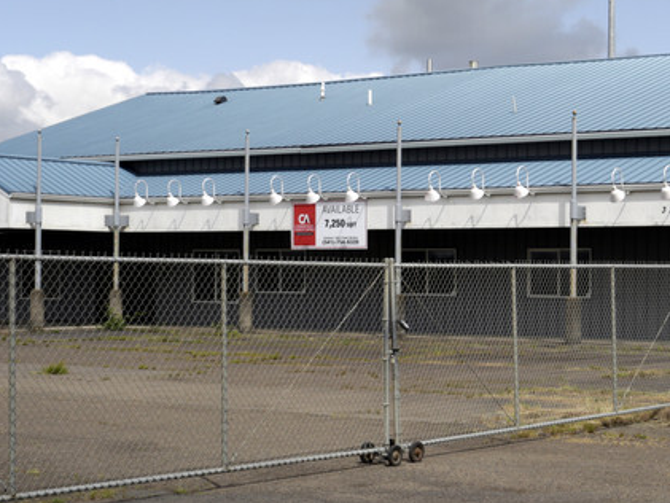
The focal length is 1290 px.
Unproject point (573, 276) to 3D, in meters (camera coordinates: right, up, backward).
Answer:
(5.74, -0.59, -30.77)

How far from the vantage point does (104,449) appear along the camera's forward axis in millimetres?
13895

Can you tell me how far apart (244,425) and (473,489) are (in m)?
4.96

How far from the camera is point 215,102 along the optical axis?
167 ft

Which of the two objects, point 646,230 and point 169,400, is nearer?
point 169,400

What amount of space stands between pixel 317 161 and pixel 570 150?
890cm

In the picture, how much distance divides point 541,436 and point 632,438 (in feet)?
3.47

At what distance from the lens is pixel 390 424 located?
1433cm

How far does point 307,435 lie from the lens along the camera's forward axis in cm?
1511

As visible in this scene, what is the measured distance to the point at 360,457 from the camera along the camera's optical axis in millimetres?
12953

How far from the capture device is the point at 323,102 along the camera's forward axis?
46999 millimetres

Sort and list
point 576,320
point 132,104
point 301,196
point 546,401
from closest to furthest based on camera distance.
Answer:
1. point 546,401
2. point 576,320
3. point 301,196
4. point 132,104

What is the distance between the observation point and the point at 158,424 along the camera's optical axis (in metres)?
16.2

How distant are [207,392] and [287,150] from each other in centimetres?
2205

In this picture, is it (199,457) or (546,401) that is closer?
(199,457)

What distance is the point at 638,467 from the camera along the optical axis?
41.3 feet

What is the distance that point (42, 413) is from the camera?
17.1 m

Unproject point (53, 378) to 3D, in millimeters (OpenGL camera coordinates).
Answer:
(-4669, -2125, -22461)

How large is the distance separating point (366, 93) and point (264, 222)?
10.0 m

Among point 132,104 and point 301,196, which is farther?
point 132,104

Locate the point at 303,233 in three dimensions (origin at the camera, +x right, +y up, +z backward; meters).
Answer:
(-0.87, 0.51, -36.78)

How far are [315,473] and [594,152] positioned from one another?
2516 centimetres

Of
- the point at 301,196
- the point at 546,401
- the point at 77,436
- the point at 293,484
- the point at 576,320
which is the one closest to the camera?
the point at 293,484
